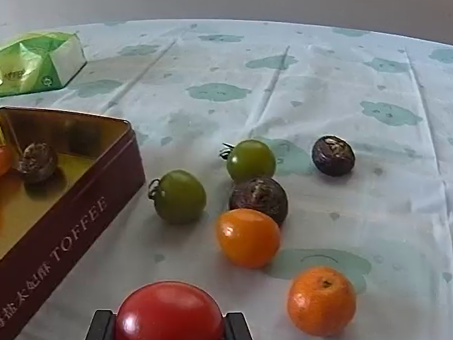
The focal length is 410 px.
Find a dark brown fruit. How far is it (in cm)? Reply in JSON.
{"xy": [263, 194], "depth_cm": 26.7}
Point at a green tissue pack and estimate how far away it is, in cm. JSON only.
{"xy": [44, 59], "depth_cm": 48.4}
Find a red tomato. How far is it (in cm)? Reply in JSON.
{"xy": [170, 326], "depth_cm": 10.4}
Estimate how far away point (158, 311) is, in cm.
10.6
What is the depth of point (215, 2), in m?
0.824
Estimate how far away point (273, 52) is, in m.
0.506
